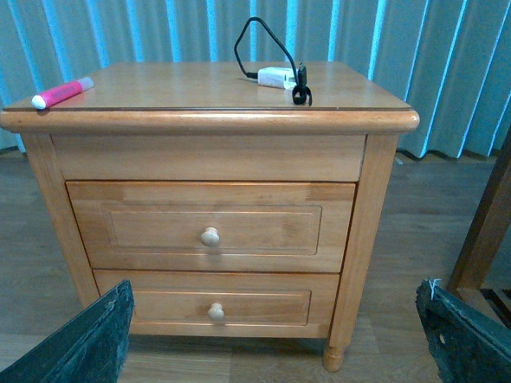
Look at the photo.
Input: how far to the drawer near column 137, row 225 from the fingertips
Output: approximately 40cm
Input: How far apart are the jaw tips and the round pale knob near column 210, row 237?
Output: approximately 36cm
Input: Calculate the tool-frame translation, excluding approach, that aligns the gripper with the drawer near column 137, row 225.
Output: left by 15cm, down by 18cm
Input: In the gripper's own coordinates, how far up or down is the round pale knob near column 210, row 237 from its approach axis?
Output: down by 19cm
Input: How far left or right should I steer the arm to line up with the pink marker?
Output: left by 23cm
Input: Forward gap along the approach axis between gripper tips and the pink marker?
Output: approximately 36cm
